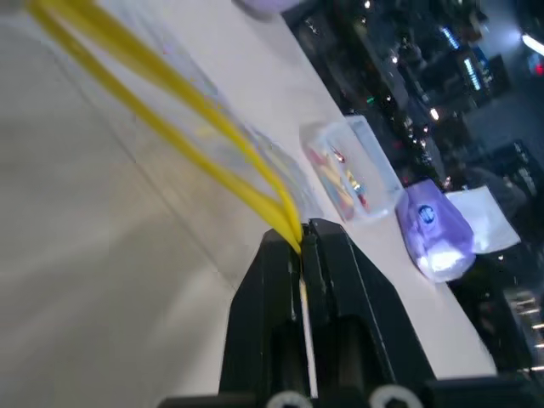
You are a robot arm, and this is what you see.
between point (108, 125) and point (275, 288) which is further from camera -> point (108, 125)
From this vantage point, how far off is point (337, 112) in centimeters? Leave out the unit. -> 47.5
How far does point (51, 130) lie from the point of view of this shot in centimeters? Leave out the unit. -> 12.0
What's the range from the camera to point (99, 299) in centimeters? Leave out the unit. -> 11.0
Find the depth of point (303, 344). [centimeters] Leave out the unit. -> 6.5
How far does the camera sit from point (74, 187) in centimeters? Leave out the unit. -> 11.8
